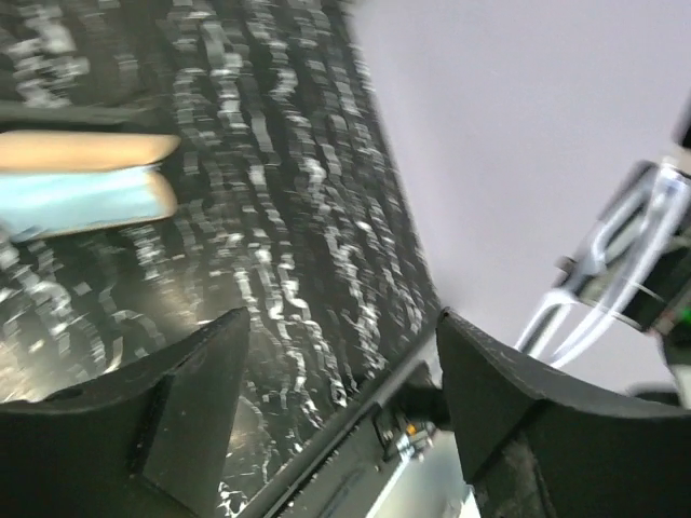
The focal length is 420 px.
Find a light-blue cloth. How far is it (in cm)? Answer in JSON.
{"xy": [39, 202], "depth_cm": 34.9}
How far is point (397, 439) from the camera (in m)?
0.710
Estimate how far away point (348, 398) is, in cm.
64.3
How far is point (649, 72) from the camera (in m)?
0.671
